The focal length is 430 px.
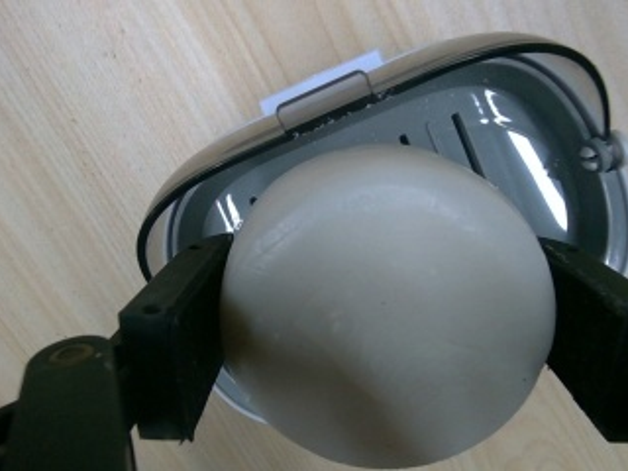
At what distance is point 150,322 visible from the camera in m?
0.07

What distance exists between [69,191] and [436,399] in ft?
0.50

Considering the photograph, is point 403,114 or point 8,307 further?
point 8,307

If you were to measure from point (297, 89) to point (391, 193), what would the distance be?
0.305 ft

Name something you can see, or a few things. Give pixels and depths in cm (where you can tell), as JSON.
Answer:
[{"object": "white label", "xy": [318, 83]}, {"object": "grey oval soap dish", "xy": [523, 126], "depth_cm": 11.7}]

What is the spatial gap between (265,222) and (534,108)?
8.6 cm

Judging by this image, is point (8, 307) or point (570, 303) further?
point (8, 307)

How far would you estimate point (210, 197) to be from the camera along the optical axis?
0.13 metres

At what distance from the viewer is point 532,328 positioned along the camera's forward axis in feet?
0.24

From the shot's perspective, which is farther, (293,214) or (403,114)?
(403,114)

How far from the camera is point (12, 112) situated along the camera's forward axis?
159 millimetres

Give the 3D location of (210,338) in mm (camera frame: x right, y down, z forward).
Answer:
(-19, 19, 81)

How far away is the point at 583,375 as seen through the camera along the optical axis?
7.4cm

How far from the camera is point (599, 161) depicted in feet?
0.34

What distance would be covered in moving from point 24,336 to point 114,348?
149 millimetres

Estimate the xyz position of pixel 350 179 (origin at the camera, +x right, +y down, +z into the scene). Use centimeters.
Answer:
(0.6, -0.9, 7.1)

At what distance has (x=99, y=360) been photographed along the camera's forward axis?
6.4 cm

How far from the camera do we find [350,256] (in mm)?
71
